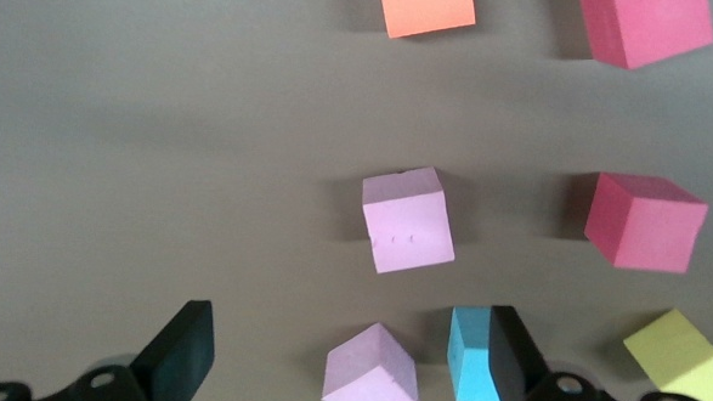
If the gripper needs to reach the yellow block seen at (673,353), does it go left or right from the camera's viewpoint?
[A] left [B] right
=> [B]
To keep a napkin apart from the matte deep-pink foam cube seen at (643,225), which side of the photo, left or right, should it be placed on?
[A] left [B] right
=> [A]
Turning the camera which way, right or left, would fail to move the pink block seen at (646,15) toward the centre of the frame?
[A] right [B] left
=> [B]
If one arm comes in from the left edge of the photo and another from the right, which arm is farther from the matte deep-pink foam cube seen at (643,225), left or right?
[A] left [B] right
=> [A]
